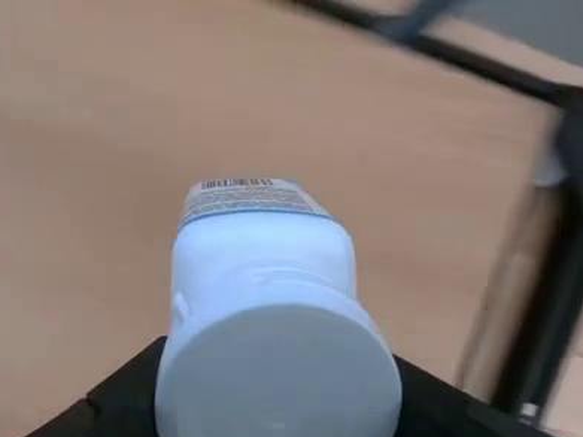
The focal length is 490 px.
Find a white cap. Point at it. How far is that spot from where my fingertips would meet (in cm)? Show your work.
Where the fingertips would meet: at (268, 353), depth ≈ 10.9 cm
White cap: at (279, 387), depth ≈ 7.6 cm
Forward = object depth − fingertip depth = 7.6 − 10.9 = -3.3 cm
Right of the fingertips ≈ -0.1 cm
Down from the fingertips ≈ 0.0 cm
Total distance = √(forward² + right² + down²) = √((-3.3)² + (-0.1)² + 0.0²) = 3.3 cm
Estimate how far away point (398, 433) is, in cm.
7.9
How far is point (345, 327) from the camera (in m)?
0.07
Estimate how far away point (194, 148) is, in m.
0.20
